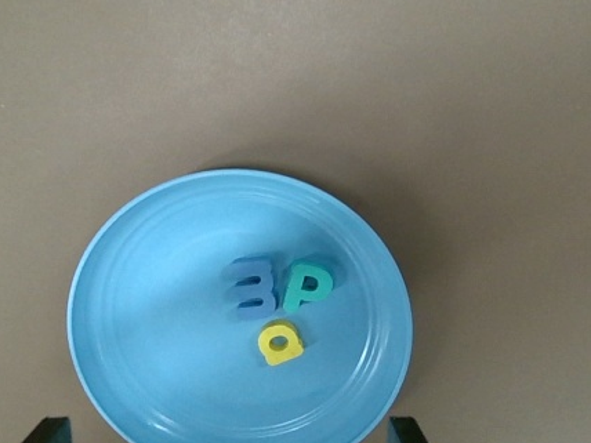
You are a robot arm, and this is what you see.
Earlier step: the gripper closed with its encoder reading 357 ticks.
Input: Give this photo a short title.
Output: Foam-like Letters on a Plate
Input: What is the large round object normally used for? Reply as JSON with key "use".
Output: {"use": "serving or holding food"}
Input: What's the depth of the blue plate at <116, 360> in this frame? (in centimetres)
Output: about 32 cm
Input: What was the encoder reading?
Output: 357 ticks
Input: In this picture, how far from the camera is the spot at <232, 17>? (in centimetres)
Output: about 28 cm
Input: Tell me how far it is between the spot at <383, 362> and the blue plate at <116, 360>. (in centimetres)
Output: about 16 cm
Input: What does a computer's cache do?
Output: It keeps frequently used data close at hand so it can be accessed faster.
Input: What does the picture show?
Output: A blue plate on a plain brownish surface holds three small letter-shaped pieces in blue, green and yellow, with dark gripper tips at the bottom edge.
